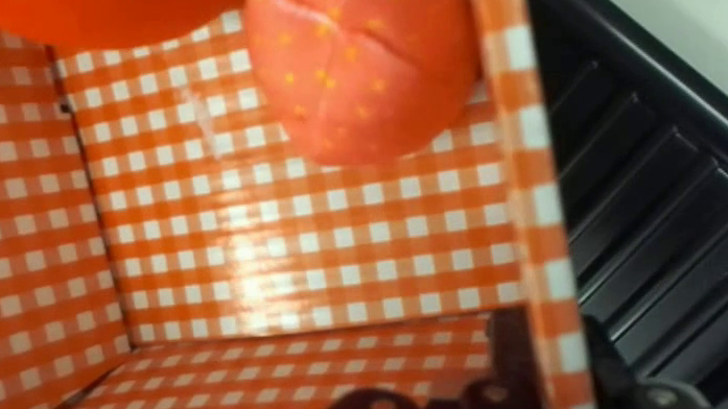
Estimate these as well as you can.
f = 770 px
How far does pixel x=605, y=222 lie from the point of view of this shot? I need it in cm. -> 26.2 centimetres
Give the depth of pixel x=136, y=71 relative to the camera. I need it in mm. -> 241 millimetres
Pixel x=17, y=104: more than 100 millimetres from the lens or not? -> yes
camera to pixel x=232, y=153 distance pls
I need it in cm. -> 23.4 centimetres
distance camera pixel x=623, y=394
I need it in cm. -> 12.4 centimetres
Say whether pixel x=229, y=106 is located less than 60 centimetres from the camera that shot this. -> yes
